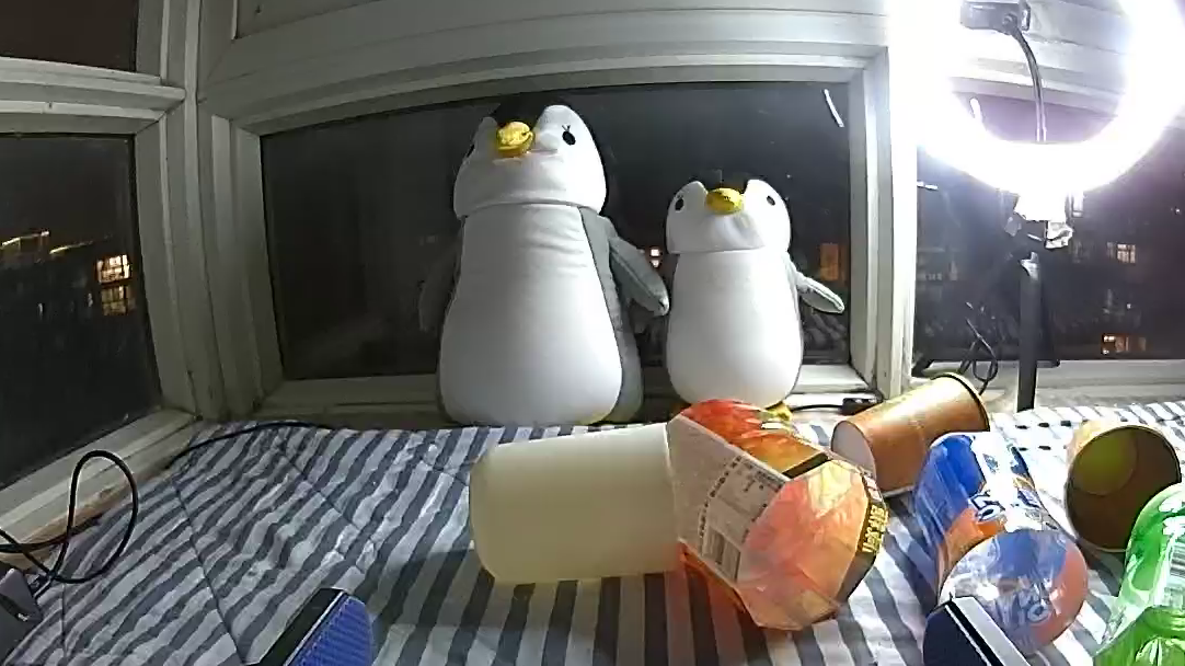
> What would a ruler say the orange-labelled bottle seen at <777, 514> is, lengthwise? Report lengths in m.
0.102 m
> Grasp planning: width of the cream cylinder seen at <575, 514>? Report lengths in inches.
3.7 in
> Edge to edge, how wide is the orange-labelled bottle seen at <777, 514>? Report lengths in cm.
6.9 cm
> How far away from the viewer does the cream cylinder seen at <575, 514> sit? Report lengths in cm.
30.3 cm
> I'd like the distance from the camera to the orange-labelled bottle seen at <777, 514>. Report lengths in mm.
255 mm
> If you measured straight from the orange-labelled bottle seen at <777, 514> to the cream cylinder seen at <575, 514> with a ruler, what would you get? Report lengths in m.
0.096 m
